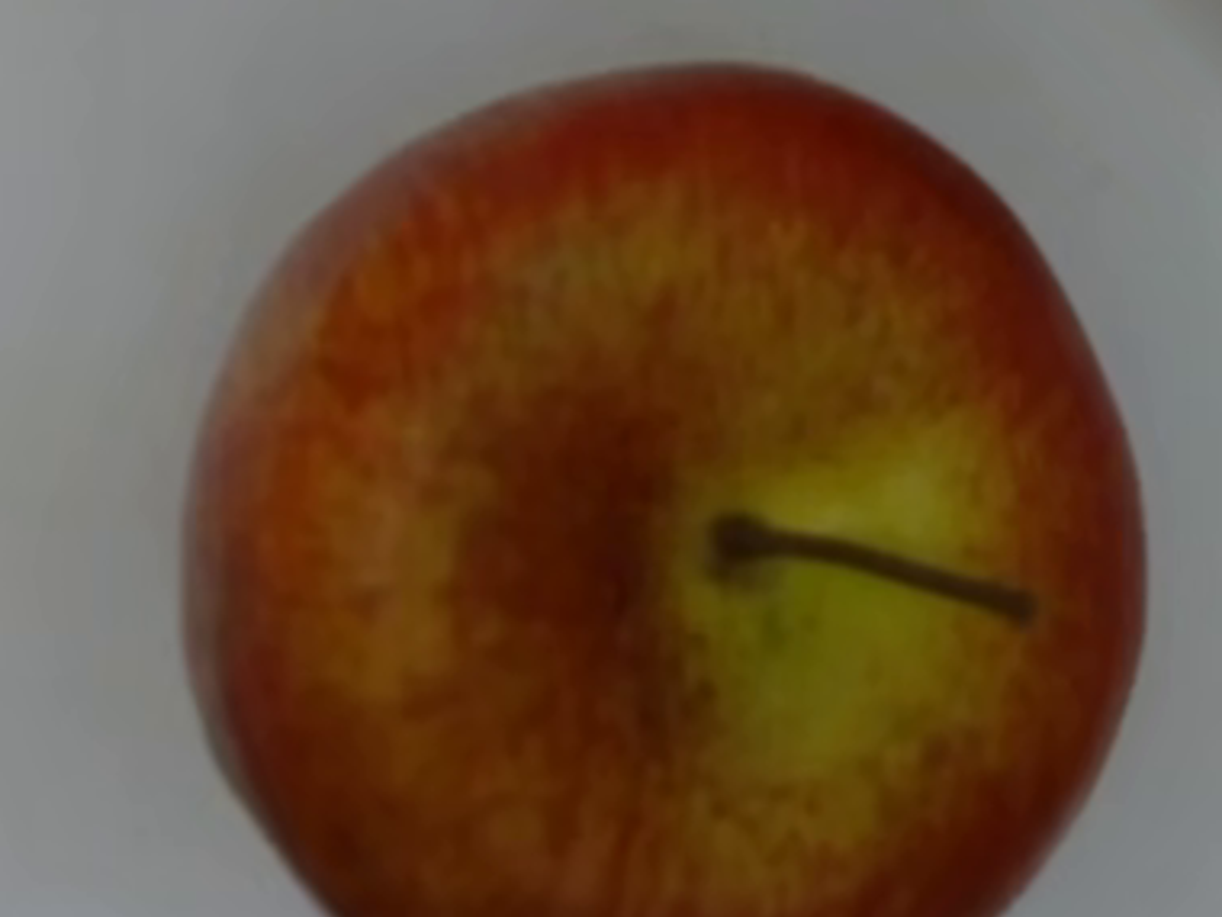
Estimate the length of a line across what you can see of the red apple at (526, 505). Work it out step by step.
Physical size ≈ 7.5 cm
Edges: (188, 505), (1139, 505)
Size in pixels = 1139 − 188 = 951 px
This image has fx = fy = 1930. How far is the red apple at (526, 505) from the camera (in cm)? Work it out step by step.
Distance from the camera = focal length × physical size / size in pixels = 1930 × 7.5 / 951 = 15.2 cm
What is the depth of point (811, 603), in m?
0.142
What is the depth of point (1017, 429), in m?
0.147
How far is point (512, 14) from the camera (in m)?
0.207
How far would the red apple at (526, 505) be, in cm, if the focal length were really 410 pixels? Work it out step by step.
Distance from the camera = focal length × physical size / size in pixels = 410 × 7.5 / 951 = 3.2 cm
